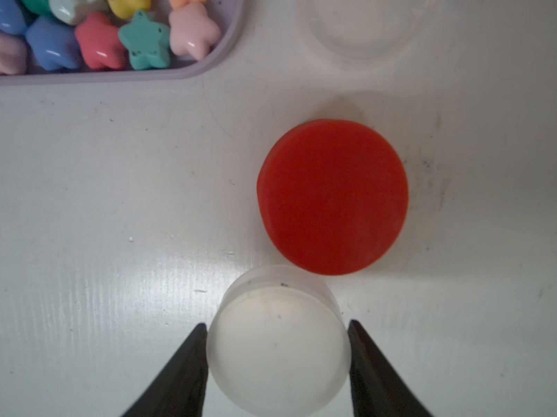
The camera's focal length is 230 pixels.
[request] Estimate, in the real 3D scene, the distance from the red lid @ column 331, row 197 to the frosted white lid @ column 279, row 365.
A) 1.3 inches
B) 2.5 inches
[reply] B) 2.5 inches
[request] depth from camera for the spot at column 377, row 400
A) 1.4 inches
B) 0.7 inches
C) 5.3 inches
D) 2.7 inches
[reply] D) 2.7 inches
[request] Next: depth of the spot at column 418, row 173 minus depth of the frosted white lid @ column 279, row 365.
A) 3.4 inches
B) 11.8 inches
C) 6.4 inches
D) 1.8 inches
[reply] D) 1.8 inches
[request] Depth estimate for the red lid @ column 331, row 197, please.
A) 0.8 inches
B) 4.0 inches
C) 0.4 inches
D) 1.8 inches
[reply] B) 4.0 inches
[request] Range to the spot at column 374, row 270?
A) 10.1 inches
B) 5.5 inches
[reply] B) 5.5 inches
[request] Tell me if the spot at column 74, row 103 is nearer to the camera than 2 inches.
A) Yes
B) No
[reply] B) No
